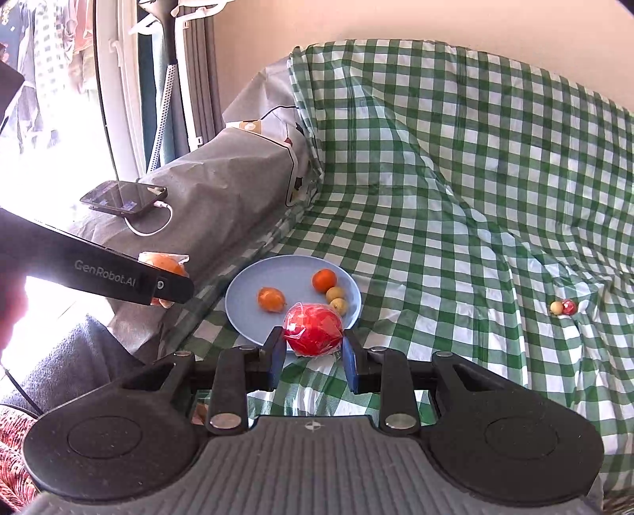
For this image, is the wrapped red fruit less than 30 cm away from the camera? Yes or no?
Yes.
